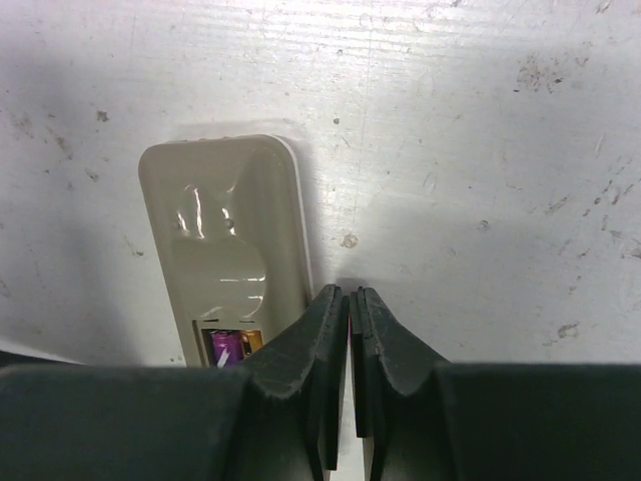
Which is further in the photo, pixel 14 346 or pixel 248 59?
pixel 14 346

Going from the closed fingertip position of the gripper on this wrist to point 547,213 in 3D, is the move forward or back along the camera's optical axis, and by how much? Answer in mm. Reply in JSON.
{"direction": "back", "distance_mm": 23}

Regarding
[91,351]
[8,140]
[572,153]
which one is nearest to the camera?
[572,153]

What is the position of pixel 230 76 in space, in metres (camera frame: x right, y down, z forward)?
(-0.027, -0.051, 0.137)

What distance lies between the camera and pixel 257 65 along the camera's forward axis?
0.134 m

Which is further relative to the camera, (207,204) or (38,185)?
(38,185)

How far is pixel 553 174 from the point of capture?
0.122 m

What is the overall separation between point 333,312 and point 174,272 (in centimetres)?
5.4

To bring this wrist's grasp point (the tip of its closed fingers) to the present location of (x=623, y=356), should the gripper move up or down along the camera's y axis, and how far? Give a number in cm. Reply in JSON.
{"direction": "down", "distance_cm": 2.0}

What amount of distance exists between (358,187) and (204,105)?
0.183 ft

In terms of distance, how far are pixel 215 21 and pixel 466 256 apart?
10.6 centimetres

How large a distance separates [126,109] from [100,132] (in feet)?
0.046

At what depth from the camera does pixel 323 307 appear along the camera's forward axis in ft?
0.392

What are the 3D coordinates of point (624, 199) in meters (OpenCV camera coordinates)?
(0.089, -0.012, 0.119)

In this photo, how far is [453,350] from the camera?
0.490ft

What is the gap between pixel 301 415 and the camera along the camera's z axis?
0.063 m

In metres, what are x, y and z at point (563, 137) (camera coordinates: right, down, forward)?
(0.069, -0.029, 0.118)

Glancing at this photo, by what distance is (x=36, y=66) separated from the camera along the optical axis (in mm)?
154

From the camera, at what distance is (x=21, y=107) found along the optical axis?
0.161 m

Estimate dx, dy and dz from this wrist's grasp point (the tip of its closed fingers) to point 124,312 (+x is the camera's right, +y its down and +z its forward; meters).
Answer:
(-0.088, 0.011, 0.032)

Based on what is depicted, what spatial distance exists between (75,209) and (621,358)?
0.200 metres

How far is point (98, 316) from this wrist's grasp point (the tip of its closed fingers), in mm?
107

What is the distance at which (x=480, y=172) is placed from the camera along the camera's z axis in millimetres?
127

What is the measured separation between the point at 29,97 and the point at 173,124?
55mm

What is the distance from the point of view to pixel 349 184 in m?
0.139

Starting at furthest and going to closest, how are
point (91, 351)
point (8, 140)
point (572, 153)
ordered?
point (91, 351) > point (8, 140) > point (572, 153)

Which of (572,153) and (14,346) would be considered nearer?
(572,153)
